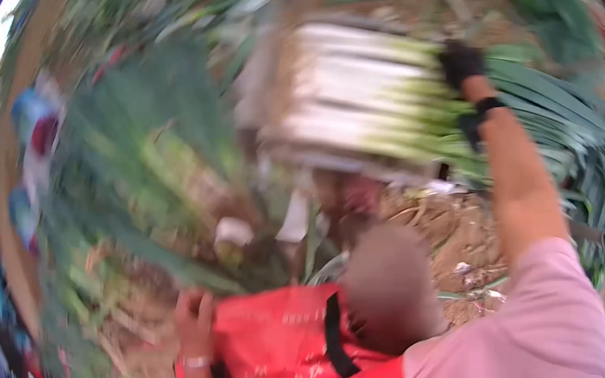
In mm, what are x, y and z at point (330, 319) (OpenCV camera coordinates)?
(49, 236, 393)

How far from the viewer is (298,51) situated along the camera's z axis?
0.421 meters

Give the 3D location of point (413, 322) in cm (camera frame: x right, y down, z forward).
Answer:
(15.3, 18.8, 27.7)

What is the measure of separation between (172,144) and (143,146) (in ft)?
0.318

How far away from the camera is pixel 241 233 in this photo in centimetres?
61.1

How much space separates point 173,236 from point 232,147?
1.076 ft

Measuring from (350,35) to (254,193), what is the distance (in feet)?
1.502

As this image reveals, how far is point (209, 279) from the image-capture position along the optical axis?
2.216 feet

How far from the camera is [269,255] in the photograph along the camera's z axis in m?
0.653

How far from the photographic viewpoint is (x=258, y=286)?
64.8cm

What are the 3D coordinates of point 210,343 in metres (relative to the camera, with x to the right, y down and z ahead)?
(-0.146, 0.238, 0.302)

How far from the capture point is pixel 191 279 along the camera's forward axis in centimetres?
69.3

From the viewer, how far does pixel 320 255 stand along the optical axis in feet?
2.137

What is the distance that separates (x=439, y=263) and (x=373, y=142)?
49.9 cm

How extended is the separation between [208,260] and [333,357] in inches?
19.40

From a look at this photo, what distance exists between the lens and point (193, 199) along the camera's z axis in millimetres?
618

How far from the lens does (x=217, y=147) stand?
0.667m
